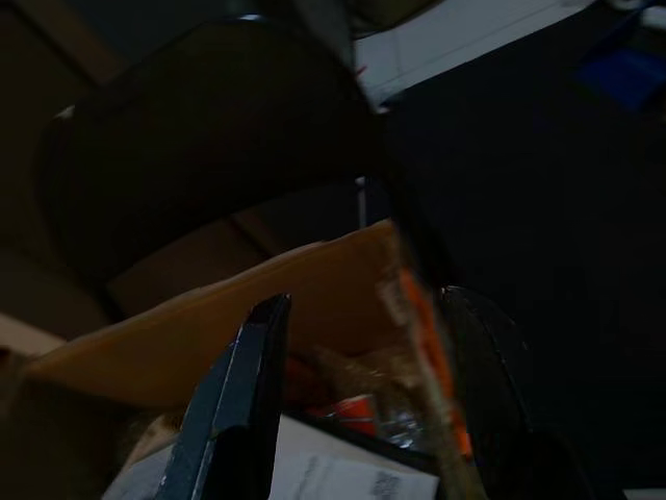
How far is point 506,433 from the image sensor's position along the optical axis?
7.3 cm

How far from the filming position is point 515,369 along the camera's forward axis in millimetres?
76

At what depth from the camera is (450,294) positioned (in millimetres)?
101

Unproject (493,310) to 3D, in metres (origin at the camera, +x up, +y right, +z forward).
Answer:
(-0.014, 0.035, 0.092)

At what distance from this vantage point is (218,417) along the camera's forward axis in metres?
0.069

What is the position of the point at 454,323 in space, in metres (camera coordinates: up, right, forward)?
(-0.018, 0.028, 0.097)

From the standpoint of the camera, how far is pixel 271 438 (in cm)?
8.3

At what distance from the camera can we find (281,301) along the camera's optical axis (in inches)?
3.93

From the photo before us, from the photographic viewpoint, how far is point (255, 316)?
9.3 cm

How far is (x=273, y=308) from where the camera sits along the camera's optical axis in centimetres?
9.6

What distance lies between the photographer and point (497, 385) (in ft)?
0.256
